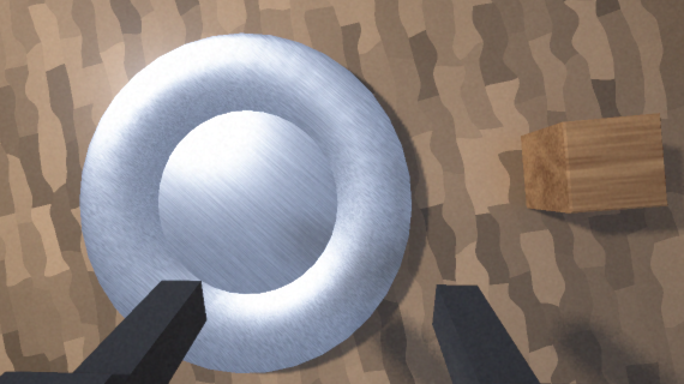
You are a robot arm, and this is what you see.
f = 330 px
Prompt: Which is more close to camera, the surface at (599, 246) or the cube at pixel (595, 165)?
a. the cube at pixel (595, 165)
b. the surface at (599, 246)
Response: a

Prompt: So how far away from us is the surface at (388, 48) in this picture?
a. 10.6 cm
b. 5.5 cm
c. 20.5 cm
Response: c

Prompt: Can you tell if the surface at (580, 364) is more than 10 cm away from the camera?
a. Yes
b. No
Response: a

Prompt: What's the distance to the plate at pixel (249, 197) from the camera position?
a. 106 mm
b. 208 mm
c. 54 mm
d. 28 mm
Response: b

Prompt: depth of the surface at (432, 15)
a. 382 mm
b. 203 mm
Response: b

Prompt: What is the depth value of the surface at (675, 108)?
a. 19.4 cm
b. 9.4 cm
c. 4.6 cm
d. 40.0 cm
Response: a

